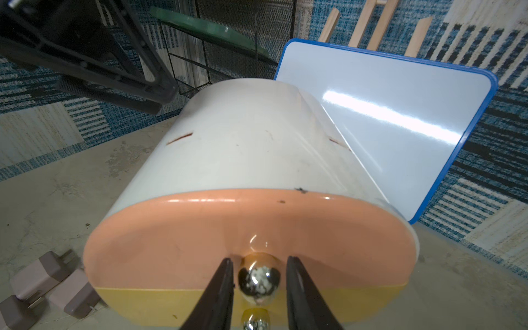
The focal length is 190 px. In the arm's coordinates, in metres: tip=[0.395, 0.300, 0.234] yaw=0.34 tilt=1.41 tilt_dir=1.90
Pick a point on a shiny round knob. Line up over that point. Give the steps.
Shiny round knob: pixel (258, 281)
Spot straight below the gripper: (262, 269)
Error right in the image ≈ -0.002 m
Error up in the image ≈ -0.007 m
Image right, in the arm's axes = (cos(yaw), sin(yaw)) = (cos(0.34), sin(0.34)) = (0.943, 0.333)
Image up, in the arm's axes = (-sin(yaw), cos(yaw)) = (-0.333, 0.943)
Move = error right · image right + error up · image up = -0.002 · (0.943, 0.333) + (-0.007) · (-0.333, 0.943) = (0.000, -0.007) m
New position = tip + move = (0.395, 0.300) + (0.000, -0.007) = (0.395, 0.293) m
Distance to move = √(0.000² + (-0.007)²) = 0.007 m
Lined up already (within 0.02 m)? 0.007 < 0.02, so yes
